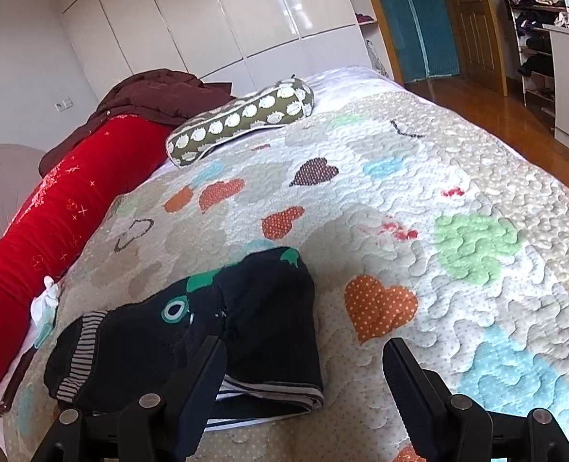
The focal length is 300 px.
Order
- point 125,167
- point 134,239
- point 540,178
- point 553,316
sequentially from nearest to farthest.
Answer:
point 553,316
point 540,178
point 134,239
point 125,167

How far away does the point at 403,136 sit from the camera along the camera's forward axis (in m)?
0.403

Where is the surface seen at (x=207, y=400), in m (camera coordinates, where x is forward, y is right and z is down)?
(0.084, -0.026, 0.054)

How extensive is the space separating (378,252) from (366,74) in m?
0.992

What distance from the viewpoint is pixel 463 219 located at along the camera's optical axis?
0.788ft

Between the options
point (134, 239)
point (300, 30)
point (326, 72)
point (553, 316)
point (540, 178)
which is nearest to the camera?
point (553, 316)

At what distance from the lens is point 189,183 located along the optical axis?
61.1 centimetres

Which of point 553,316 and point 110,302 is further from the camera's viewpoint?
point 110,302

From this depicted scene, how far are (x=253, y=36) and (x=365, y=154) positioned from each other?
188.0 centimetres

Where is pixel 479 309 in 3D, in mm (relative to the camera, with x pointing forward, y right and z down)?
(167, 134, 51)

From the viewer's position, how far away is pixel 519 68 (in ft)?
4.399

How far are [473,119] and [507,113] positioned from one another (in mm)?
301

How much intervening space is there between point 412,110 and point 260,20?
177.5cm

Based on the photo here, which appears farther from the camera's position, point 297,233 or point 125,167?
point 125,167

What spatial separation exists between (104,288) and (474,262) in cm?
49.0

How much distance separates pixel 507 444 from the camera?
0.153ft

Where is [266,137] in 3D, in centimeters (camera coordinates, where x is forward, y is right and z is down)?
(66.1, -4.3, -21.4)

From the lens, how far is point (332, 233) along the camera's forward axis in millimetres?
294

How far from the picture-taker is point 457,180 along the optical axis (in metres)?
0.282

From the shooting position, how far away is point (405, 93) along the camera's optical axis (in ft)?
1.908

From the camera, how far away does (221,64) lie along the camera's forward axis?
1885mm

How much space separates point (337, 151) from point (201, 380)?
41.8 cm

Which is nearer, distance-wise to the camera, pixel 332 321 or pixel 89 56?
pixel 332 321
